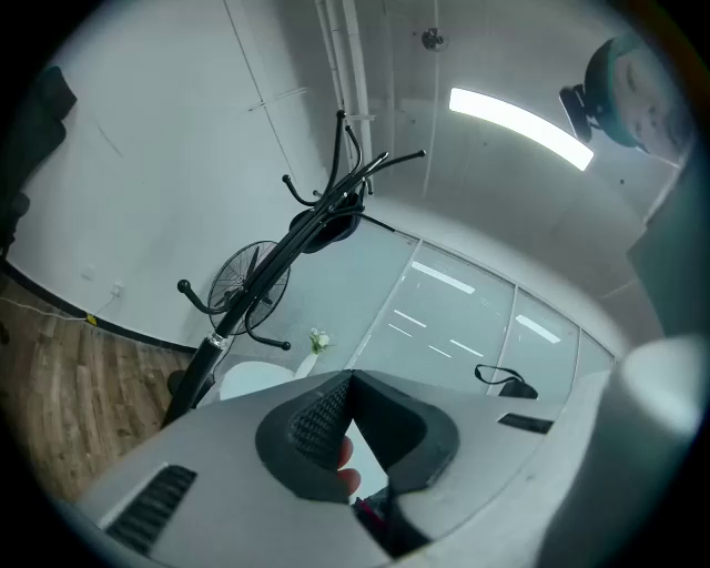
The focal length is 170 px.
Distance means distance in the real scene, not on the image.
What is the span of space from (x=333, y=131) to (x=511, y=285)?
2.747m

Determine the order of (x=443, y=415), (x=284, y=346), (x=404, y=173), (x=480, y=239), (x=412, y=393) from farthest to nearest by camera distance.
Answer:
(x=404, y=173) > (x=480, y=239) > (x=284, y=346) > (x=412, y=393) > (x=443, y=415)

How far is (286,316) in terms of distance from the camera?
1.599m

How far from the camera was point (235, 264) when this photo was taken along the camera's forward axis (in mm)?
1288

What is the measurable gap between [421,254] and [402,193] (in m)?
1.062

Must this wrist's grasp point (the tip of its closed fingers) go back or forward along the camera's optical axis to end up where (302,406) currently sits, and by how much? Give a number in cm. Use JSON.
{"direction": "back", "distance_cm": 5.3}

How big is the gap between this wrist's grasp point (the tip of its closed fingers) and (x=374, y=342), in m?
1.338

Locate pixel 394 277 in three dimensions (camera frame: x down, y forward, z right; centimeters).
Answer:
(-5.8, 160.5, 37.4)

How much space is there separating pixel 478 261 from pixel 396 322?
1089 mm

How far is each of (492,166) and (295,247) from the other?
2.158 m

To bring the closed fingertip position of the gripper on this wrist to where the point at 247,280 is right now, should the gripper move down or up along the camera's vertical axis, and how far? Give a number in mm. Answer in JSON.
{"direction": "up", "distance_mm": 61}

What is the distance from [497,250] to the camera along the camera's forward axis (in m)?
1.565

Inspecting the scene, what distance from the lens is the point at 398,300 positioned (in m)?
1.497

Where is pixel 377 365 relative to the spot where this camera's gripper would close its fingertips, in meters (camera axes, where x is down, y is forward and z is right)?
(0.614, 1.168, 0.169)

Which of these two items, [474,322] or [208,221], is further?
[474,322]

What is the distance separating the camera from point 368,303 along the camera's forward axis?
1.530 meters

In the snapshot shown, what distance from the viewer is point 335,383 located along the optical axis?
0.083m

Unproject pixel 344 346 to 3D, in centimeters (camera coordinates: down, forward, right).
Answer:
(54.3, 138.7, -9.9)

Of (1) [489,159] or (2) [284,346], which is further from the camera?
(1) [489,159]

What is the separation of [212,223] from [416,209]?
2.205 m

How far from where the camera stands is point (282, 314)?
1617 millimetres

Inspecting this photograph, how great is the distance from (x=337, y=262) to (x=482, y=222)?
1.875 metres

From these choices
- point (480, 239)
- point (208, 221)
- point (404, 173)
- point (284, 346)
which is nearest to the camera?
point (284, 346)

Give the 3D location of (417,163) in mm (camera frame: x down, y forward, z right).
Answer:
(-1510, 1765, 773)

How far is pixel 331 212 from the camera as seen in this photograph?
394 mm

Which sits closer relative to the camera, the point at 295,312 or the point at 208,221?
the point at 208,221

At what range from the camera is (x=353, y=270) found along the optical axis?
170.9cm
